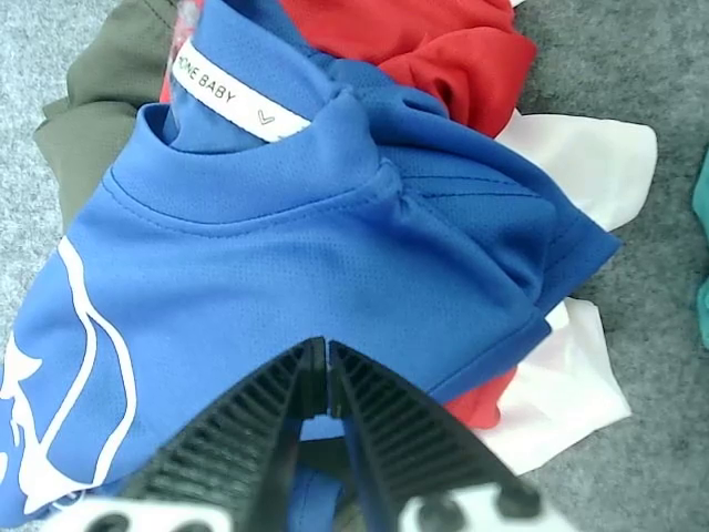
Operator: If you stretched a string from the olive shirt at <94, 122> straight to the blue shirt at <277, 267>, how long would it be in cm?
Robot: About 10.3 cm
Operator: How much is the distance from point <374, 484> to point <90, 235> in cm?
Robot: About 12.8 cm
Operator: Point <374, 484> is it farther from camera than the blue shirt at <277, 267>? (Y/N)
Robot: N
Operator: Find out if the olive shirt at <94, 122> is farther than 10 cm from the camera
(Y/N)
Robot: Y
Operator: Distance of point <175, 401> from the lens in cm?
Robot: About 15.2 cm
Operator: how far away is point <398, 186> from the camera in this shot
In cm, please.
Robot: About 12.4 cm
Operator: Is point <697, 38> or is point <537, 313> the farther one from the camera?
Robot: Point <697, 38>
